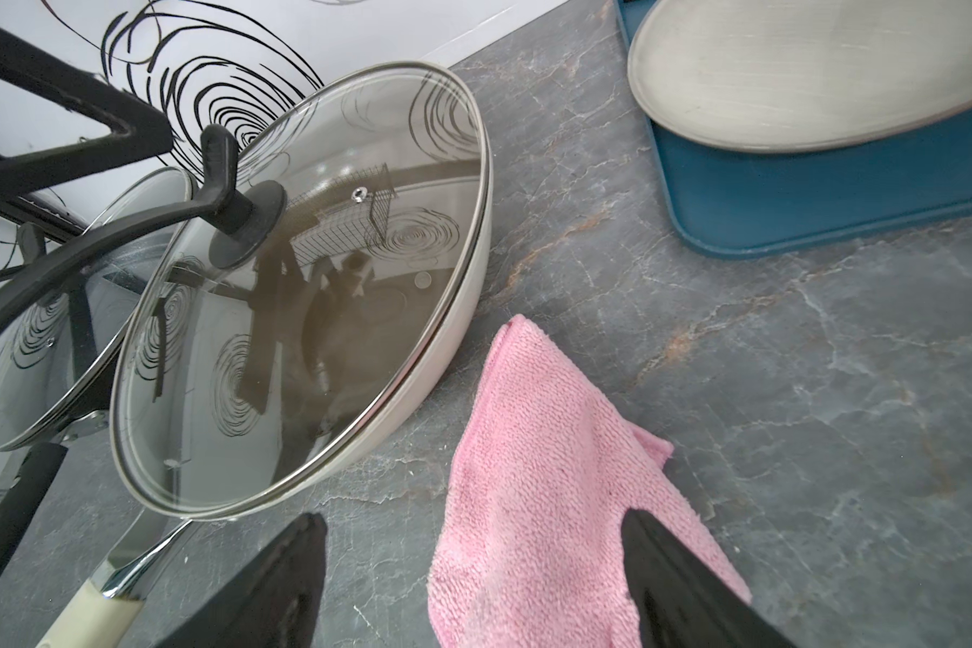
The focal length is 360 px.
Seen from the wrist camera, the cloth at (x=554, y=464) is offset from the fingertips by 4 cm right.
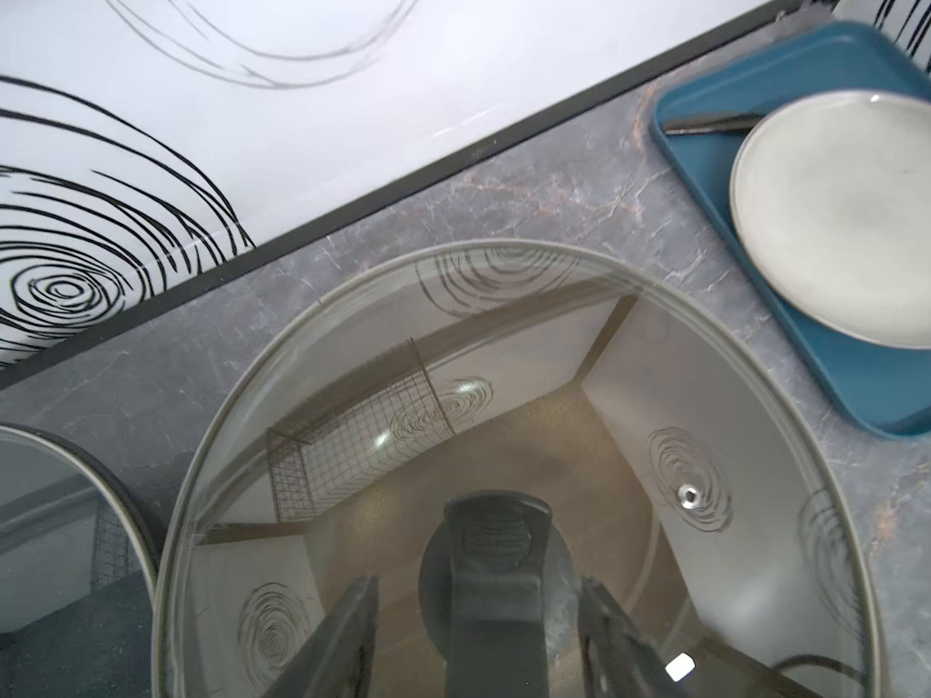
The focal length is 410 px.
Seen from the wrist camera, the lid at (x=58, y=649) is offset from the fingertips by 28 cm left.
